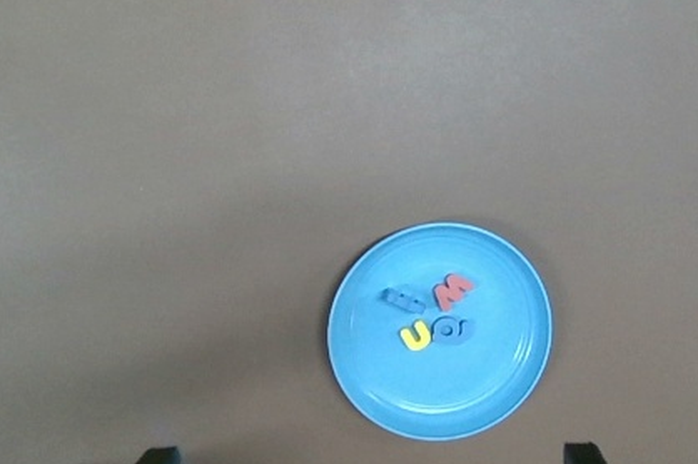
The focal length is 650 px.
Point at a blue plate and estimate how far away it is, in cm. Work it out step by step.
Pixel: (441, 312)
Opposite edges: (328, 332), (551, 332)
Span in pixels = 551 − 328 = 223 px
Physical span ≈ 19.8 cm
Distance from the camera = focal length × physical span / span in pixels = 650 × 19.8 / 223 = 57.7 cm
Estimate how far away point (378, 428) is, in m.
0.596
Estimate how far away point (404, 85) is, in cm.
55.4
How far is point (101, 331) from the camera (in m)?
0.557
